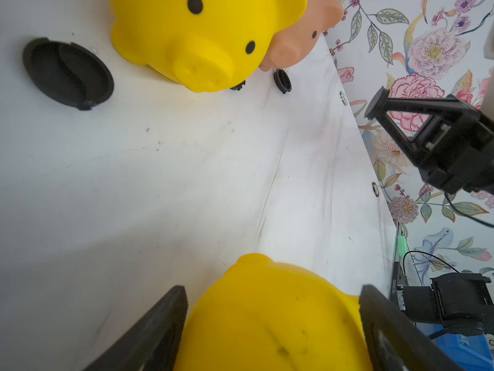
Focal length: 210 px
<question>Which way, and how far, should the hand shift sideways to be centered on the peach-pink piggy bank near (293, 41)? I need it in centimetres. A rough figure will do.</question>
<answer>About 2 cm right.</answer>
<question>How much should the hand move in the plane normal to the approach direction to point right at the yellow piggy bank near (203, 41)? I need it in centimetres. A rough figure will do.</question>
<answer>In the end effector's frame, pointing the fingers straight at the yellow piggy bank near (203, 41) calls for a shift of 4 cm left and 10 cm up.</answer>
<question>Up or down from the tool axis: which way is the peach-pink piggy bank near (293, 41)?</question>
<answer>To aim directly at the peach-pink piggy bank near (293, 41), the end effector must shift, in its own frame, up.</answer>
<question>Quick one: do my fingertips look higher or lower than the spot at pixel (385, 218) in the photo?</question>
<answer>The fingertips are lower in the photo.</answer>
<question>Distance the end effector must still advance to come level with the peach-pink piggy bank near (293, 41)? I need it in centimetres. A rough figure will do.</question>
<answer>19 cm from the fingertips.</answer>
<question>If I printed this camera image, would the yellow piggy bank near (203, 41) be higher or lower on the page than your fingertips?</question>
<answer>In the camera image, the yellow piggy bank near (203, 41) appears higher than the fingertips.</answer>
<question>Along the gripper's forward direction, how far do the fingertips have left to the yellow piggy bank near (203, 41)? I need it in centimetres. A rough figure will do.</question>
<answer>7 cm forward.</answer>
